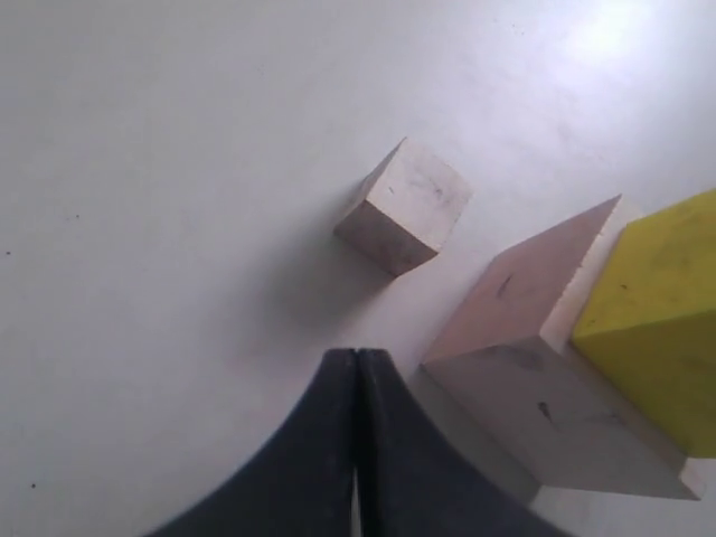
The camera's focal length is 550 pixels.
Between pixel (267, 191) and pixel (647, 78), the more distant from the lens is pixel (647, 78).
The image puts pixel (308, 430) at a depth of 8.3 centimeters.
Pixel (483, 275) appears at a camera distance of 27.4 centimeters.
Pixel (426, 275) lies at a distance from pixel (52, 410) of about 16.3 centimeters.
In camera coordinates, pixel (533, 75) has a depth of 34.4 centimeters.
